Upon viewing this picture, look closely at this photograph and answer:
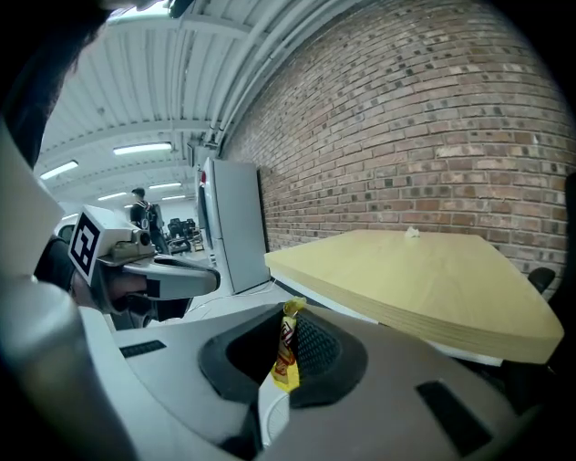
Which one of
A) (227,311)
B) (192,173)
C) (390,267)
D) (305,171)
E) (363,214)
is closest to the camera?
(390,267)

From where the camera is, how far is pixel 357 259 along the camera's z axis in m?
0.302

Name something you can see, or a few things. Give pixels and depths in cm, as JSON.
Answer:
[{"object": "crumpled yellow wrapper", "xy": [287, 348], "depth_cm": 8.3}, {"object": "small white scrap", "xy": [412, 233], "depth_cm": 42.0}]

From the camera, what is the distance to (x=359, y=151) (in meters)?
0.683

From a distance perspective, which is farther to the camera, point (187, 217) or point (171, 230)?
point (187, 217)

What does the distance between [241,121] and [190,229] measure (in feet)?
12.800

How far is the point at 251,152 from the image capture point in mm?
1733

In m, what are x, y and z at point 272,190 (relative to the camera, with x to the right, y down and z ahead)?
(-0.174, -0.438, 1.468)

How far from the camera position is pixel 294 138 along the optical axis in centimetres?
106.0

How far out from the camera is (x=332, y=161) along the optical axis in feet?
2.757

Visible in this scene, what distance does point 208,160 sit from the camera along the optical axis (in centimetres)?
121.8

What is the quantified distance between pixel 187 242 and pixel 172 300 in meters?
3.004

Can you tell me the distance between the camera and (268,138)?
4.461ft

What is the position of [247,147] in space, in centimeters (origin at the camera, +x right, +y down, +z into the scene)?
(-58.8, -121.0, 179.9)

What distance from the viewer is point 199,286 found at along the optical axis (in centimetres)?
12.0

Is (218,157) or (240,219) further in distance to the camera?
(218,157)

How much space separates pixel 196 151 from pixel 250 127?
1987mm

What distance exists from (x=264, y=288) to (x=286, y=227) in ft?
2.604
